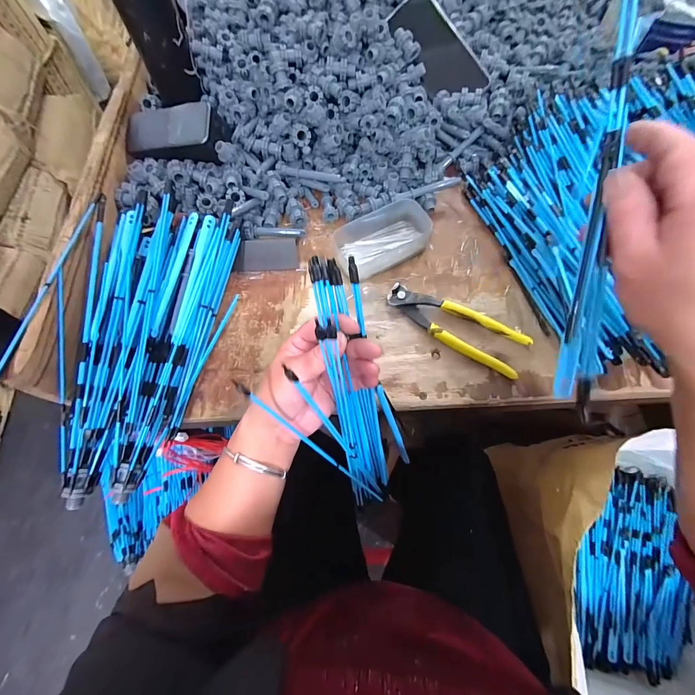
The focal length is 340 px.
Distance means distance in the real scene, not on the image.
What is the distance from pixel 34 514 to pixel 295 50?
1523 millimetres

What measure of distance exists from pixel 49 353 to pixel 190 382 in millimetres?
126

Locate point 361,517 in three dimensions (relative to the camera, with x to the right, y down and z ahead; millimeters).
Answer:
(42, 521, 1051)

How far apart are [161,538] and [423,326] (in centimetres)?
32.4

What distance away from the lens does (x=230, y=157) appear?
45.0 centimetres

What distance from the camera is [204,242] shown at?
14.92 inches

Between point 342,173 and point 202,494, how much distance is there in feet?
1.358

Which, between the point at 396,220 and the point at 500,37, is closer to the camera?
the point at 396,220

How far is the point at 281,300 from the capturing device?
1.384ft

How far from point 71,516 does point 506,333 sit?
142.1 cm

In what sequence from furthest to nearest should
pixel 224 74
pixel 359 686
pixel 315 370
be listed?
pixel 224 74
pixel 315 370
pixel 359 686

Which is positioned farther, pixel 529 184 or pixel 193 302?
pixel 529 184

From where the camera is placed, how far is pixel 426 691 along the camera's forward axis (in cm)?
19.3

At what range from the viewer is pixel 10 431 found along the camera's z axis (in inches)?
49.09

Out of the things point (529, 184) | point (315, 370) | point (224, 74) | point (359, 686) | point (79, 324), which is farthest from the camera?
point (224, 74)

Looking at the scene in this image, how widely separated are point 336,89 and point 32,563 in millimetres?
1551

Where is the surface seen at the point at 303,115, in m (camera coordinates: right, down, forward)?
(-0.059, -0.306, 0.451)

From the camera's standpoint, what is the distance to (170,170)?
1.428 feet

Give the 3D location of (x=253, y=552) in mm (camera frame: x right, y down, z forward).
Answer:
(-79, 172, 288)

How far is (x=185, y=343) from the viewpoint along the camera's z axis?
361 millimetres

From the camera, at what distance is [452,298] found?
0.413m

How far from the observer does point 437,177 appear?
0.468 m

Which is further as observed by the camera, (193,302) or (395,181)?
(395,181)
